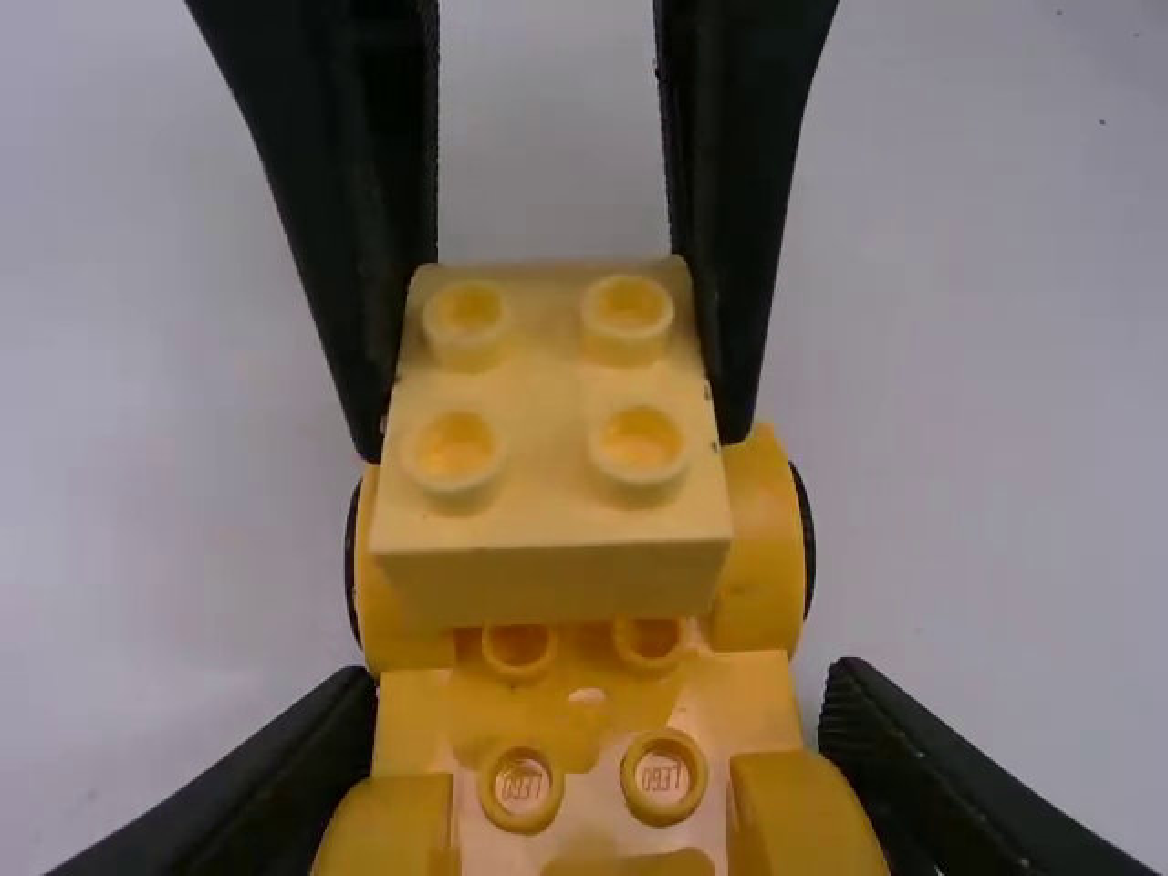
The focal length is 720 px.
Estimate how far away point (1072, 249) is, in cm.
16.5
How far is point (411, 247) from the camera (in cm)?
9.1
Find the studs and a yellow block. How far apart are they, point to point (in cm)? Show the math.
Studs: at (517, 650), depth: about 8.3 cm
Yellow block: at (557, 530), depth: about 6.3 cm
Gap across the image: about 1.8 cm
Depth gap = 8.3 - 6.3 = 2.0 cm
Straight-line distance = sqrt(gap across the image^2 + depth gap^2) = sqrt(1.8^2 + 2.0^2) = 2.7 cm
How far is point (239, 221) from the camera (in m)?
0.164
